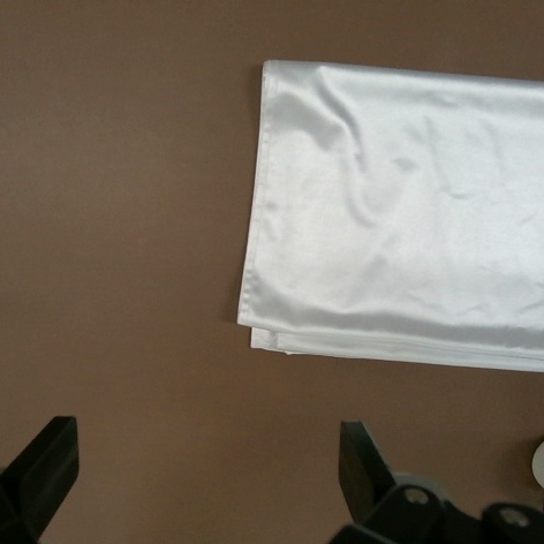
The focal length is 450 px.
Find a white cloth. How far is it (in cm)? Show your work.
Pixel: (427, 224)
Endpoints: (419, 361), (441, 73)
Size in the image = sqrt((441 - 419)**2 + (361 - 73)**2) = 289 px
Real size ~ 35.3 cm
Depth = focal length * real size / size in the image = 450 * 35.3 / 289 = 55.0 cm
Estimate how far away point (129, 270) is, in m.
0.563
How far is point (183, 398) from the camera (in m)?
0.586
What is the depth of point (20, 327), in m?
0.573
